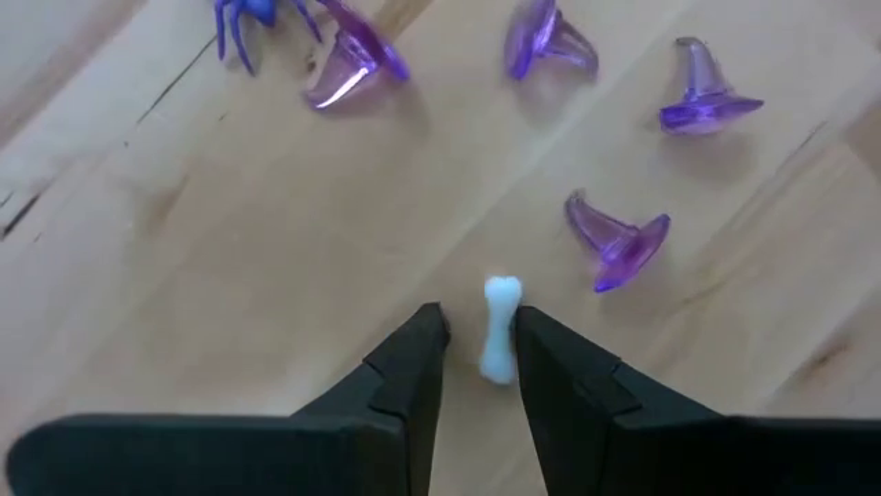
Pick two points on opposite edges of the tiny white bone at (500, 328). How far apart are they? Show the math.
Actual span ≈ 2.7 cm
Edges: (497, 383), (504, 276)
Apparent span = √((504 - 497)² + (383 - 276)²) = 107 px
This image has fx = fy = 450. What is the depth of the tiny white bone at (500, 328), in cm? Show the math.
Distance = focal length · actual span / apparent span = 450 · 2.7 / 107 = 11.4 cm
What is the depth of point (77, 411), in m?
0.102
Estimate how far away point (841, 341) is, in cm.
11.9
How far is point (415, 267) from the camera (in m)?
0.107
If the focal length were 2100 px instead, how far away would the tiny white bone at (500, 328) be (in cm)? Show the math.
Distance = focal length · actual span / apparent span = 2100 · 2.7 / 107 = 53.0 cm
